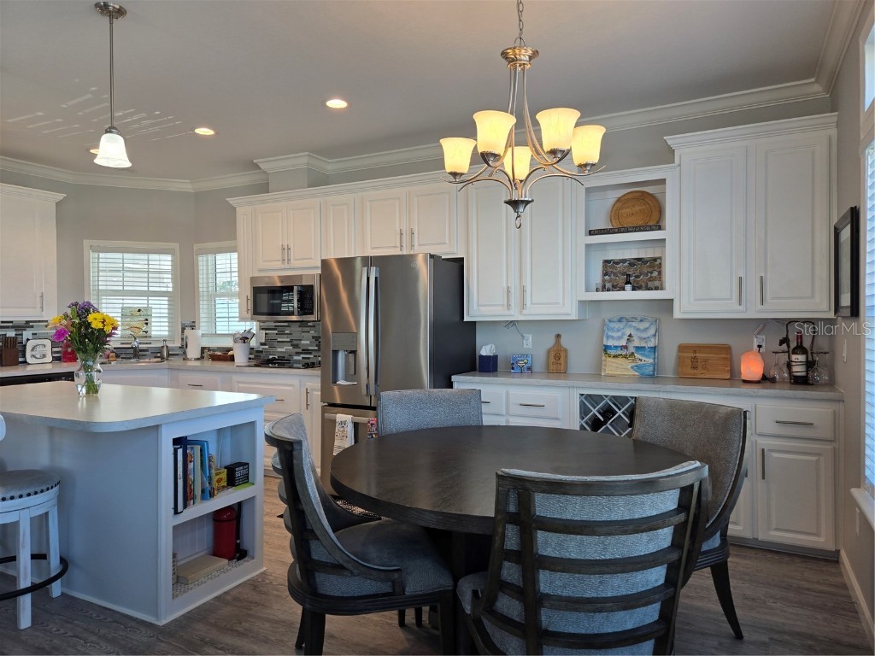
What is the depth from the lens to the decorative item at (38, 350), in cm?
528.8
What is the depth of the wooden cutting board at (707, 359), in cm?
384.0
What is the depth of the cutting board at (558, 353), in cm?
430.6
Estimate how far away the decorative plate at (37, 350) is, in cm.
528.8
